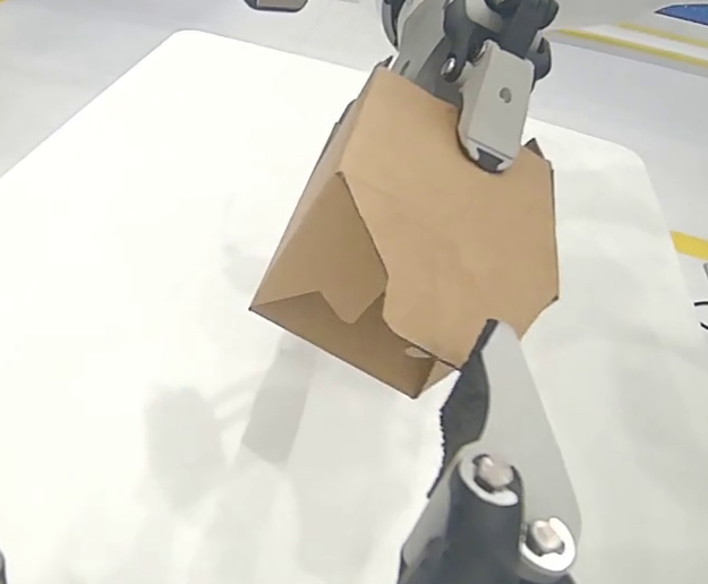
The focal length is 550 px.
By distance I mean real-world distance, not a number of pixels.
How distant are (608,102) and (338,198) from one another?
2.53 m

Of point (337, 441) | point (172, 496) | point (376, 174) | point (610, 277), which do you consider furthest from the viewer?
point (610, 277)

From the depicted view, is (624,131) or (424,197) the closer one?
(424,197)

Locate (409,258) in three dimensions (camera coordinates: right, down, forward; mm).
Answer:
(16, -10, 174)

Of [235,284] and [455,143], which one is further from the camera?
[235,284]

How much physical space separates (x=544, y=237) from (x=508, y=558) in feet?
0.48

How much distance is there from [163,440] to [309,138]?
37.7cm

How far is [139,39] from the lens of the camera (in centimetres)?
207.6

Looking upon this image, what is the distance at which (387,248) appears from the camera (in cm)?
17.2

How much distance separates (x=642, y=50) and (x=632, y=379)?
3014 millimetres

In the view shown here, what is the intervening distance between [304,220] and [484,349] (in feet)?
0.29

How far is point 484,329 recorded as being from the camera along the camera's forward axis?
0.13 metres

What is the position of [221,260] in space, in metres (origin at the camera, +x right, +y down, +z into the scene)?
(-0.101, -0.024, 0.416)

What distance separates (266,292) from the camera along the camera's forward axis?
213 millimetres

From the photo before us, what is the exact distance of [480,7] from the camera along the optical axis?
241mm

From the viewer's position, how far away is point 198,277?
39.7cm

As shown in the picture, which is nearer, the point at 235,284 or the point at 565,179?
the point at 235,284

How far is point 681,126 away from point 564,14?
91.14 inches

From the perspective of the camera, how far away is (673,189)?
1996 millimetres

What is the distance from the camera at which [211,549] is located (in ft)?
0.88

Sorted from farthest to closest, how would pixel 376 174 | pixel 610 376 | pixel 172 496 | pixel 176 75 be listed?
pixel 176 75, pixel 610 376, pixel 172 496, pixel 376 174

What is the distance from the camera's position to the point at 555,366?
17.28 inches

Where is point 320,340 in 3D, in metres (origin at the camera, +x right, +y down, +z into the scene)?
(-0.014, 0.020, 0.232)
